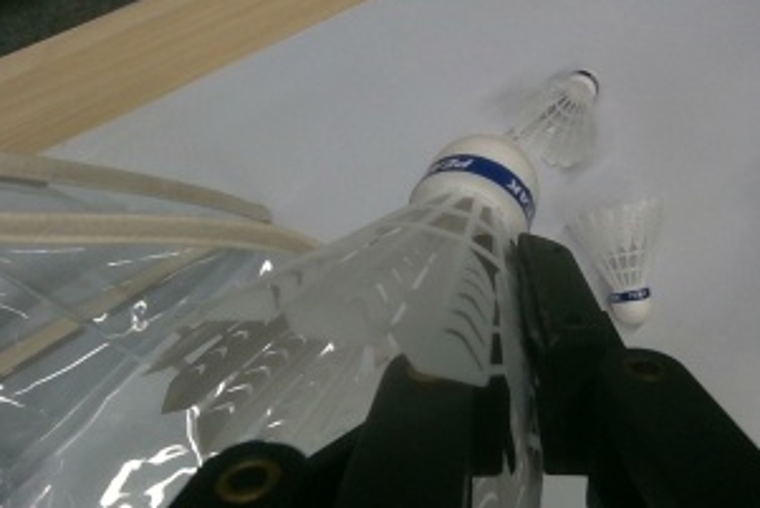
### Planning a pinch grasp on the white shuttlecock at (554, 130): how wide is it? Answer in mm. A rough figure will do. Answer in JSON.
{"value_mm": 52}

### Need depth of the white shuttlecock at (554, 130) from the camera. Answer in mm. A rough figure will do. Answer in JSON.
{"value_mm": 411}

